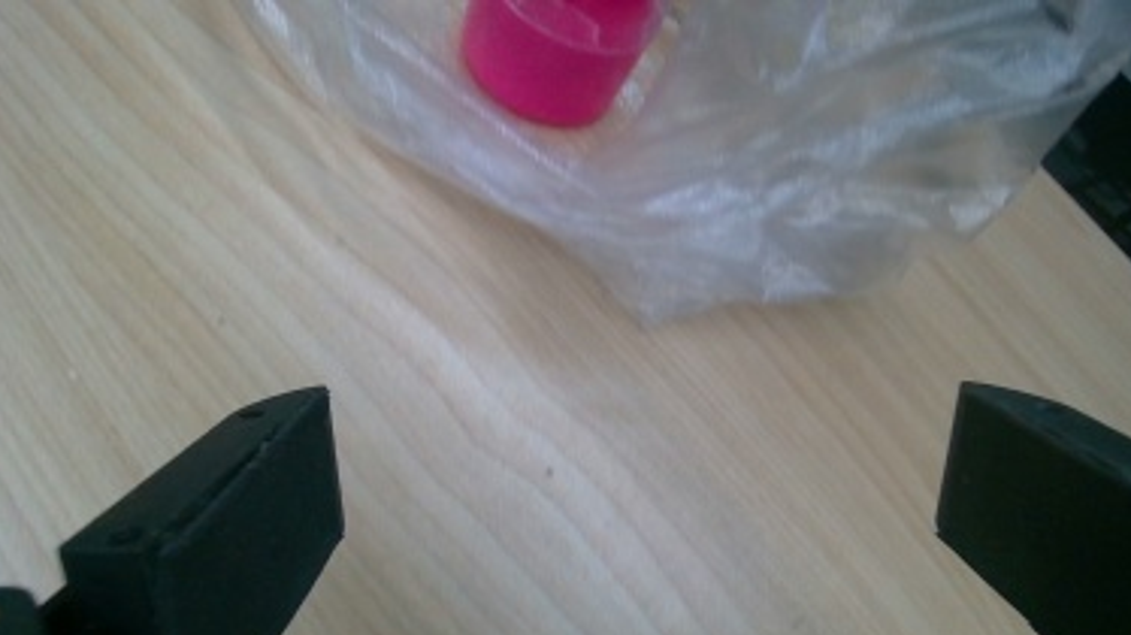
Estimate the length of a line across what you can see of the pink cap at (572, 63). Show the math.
Actual span ≈ 6.0 cm
Opposite edges: (467, 63), (636, 63)
Span in the image = 636 - 467 = 169 px
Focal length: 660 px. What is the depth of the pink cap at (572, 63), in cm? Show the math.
Distance = focal length × actual span / span in the image = 660 × 6.0 / 169 = 23.4 cm
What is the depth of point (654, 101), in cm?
17.2
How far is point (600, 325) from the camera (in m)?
0.22
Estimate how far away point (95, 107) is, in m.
0.18
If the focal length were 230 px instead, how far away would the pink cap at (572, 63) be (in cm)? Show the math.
Distance = focal length × actual span / span in the image = 230 × 6.0 / 169 = 8.2 cm
